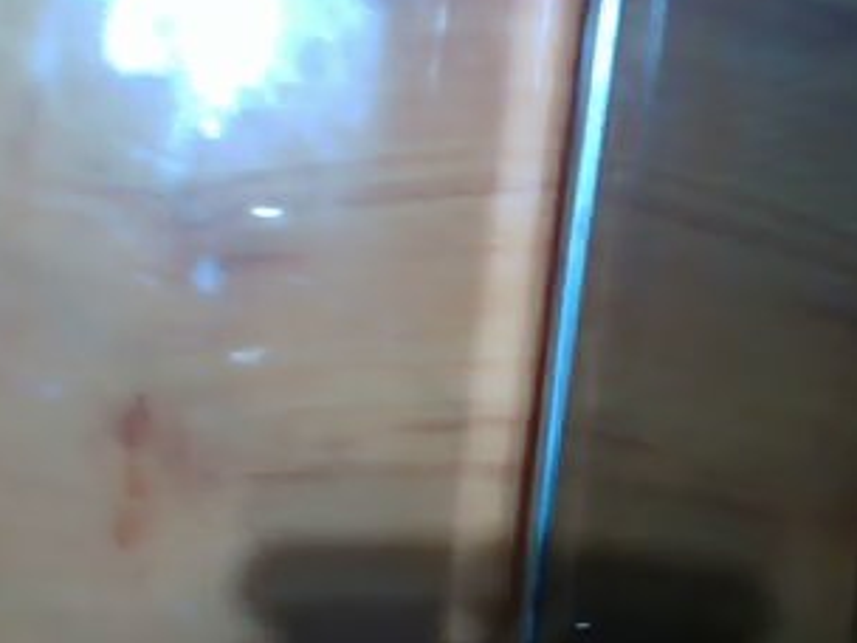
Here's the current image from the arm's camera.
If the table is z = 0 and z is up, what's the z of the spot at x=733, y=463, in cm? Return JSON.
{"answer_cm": 0.0}
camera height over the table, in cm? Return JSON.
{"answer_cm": 41.1}
